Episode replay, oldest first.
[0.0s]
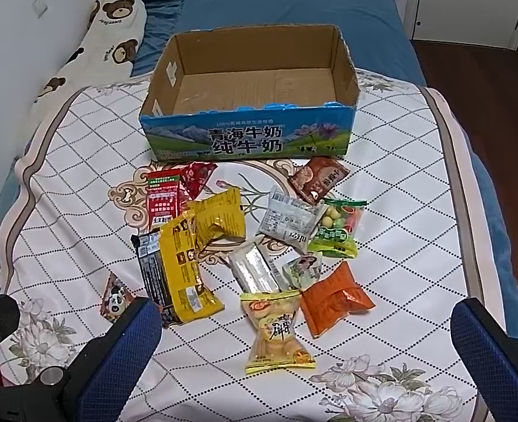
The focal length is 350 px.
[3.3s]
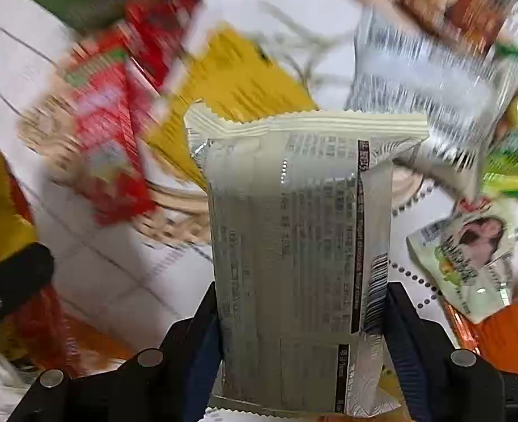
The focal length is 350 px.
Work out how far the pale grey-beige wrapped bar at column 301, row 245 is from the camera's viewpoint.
92mm.
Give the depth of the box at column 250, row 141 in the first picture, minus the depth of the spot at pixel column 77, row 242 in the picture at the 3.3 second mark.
334mm.
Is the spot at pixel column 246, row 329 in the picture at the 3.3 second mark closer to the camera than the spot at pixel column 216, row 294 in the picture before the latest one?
Yes.
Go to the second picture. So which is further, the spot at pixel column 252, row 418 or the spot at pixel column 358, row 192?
The spot at pixel column 252, row 418.
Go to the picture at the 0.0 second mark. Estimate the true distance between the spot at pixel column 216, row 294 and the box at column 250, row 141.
245mm.
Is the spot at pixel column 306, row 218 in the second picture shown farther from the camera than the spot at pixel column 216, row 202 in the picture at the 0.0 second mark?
No.
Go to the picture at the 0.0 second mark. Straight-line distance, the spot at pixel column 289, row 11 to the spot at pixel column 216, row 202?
1243mm.
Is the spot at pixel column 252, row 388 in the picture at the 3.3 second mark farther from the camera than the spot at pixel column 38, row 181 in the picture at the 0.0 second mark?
No.
